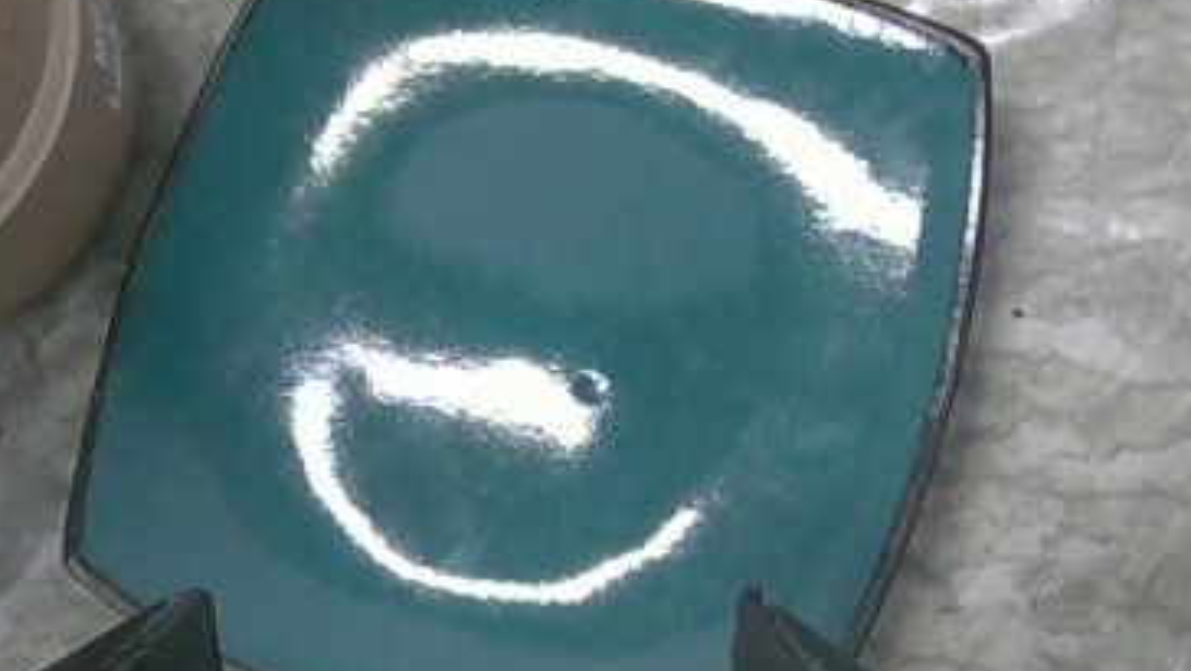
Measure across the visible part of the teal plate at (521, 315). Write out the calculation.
Real size ≈ 18.6 cm
Opposite edges: (146, 227), (929, 462)
Size in the image = √((929 - 146)² + (462 - 227)²) = 818 px
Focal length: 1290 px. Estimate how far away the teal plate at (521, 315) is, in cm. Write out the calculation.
Depth = focal length · real size / size in the image = 1290 · 18.6 / 818 = 29.3 cm
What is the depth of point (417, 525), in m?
0.284
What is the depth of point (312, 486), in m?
0.290
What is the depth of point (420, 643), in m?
0.277
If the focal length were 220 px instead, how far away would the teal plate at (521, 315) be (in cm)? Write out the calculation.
Depth = focal length · real size / size in the image = 220 · 18.6 / 818 = 5.0 cm
